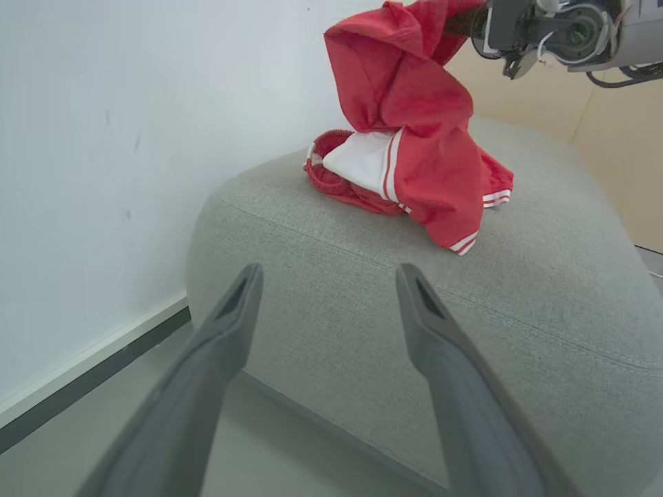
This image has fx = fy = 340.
Query: Which is the closer of the two, the crumpled garment near (340, 173) or the hanging garment near (416, 104)?
1) the crumpled garment 2) the hanging garment
Result: 2
Query: Tell me how far into the scene the point at (355, 34) sits, measured from the camera.
1) 479 mm 2) 275 mm
Result: 2
Query: Depth-wise, how much farther is the point at (291, 79) than the point at (14, 122)?
1) 358 mm 2) 600 mm 3) 127 mm 4) 213 mm
Result: 1
Query: Depth estimate for the point at (364, 203), please.
1) 215 mm 2) 612 mm 3) 127 mm 4) 363 mm
Result: 4
